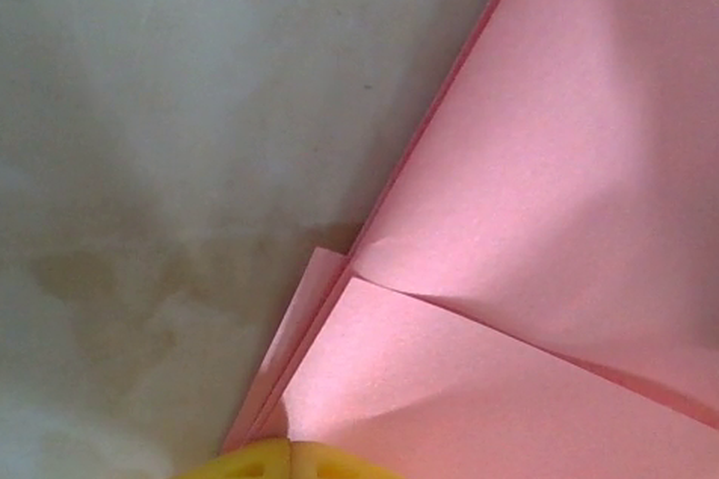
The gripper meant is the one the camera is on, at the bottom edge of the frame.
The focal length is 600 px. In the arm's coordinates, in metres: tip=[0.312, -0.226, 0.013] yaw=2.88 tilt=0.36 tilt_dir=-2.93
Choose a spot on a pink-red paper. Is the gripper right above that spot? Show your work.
Pink-red paper: at (543, 339)
Spot straight below the gripper: (291, 471)
Error right in the image ≈ 0.044 m
Error up in the image ≈ 0.018 m
Image right, in the arm's axes = (cos(yaw), sin(yaw)) = (cos(2.88), sin(2.88)) = (-0.966, 0.259)
Image up, in the arm's axes = (-sin(yaw), cos(yaw)) = (-0.259, -0.966)
Move = error right × image right + error up × image up = 0.044 × (-0.966, 0.259) + 0.018 × (-0.259, -0.966) = (-0.047, -0.006) m
Target = tip + move = (0.312, -0.226) + (-0.047, -0.006) = (0.265, -0.232) m
Distance to move = √((-0.047)² + (-0.006)²) = 0.047 m
Lined up (within 0.02 m)? 0.047 ≥ 0.02, so no
